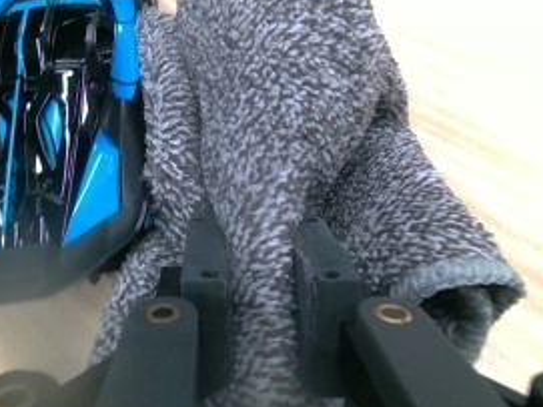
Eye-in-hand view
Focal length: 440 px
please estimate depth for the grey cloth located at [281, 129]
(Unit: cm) Approx. 8.0 cm.
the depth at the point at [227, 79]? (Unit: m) Approx. 0.086 m.
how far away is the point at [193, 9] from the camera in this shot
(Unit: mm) Approx. 95 mm.
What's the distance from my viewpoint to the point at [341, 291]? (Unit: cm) Approx. 6.6 cm.
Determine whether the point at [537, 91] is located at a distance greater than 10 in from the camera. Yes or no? No.
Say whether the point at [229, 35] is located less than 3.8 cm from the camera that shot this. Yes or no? No.
